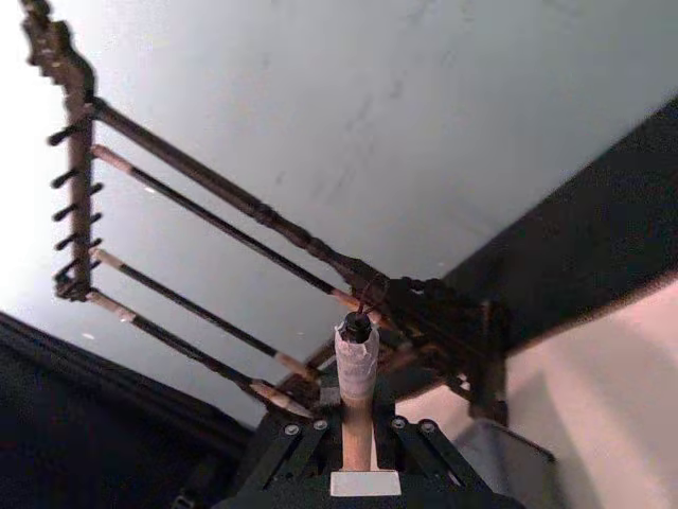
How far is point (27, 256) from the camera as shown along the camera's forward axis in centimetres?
77.5

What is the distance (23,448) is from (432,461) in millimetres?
1091

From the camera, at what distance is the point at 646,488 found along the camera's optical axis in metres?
0.176

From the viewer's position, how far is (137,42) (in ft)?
1.281

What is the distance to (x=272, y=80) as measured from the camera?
379mm

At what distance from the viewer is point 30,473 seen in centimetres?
86.2

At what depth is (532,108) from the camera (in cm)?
33.1

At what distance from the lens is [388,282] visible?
0.285 meters

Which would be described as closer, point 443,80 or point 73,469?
point 443,80

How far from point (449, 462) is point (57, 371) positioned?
1.138 meters

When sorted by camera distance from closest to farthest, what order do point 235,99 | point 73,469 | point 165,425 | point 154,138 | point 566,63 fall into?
point 154,138 < point 566,63 < point 235,99 < point 73,469 < point 165,425

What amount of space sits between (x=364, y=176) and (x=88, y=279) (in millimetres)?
300

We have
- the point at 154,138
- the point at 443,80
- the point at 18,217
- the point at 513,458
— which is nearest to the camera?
the point at 513,458

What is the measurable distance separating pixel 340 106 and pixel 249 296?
36.1cm

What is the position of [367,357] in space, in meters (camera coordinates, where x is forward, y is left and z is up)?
(0.134, -0.010, -0.033)

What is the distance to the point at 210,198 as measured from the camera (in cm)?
51.4

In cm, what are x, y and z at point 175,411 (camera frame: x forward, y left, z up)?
(103.3, 40.2, -39.1)

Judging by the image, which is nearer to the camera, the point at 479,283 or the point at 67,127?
the point at 67,127

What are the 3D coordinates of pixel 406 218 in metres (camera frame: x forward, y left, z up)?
(0.449, -0.075, 0.039)

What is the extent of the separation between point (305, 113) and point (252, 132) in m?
0.065

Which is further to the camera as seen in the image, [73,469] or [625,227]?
[73,469]

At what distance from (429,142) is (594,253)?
0.549 ft

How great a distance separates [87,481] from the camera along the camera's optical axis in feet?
2.938
